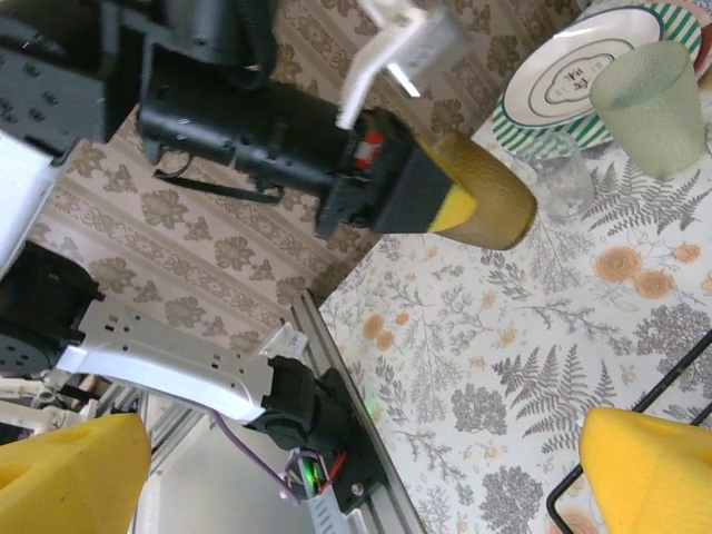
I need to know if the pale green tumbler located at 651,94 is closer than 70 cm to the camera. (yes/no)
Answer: Yes
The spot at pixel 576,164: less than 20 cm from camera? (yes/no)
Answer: No
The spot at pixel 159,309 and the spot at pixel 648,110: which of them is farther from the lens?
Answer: spot at pixel 159,309
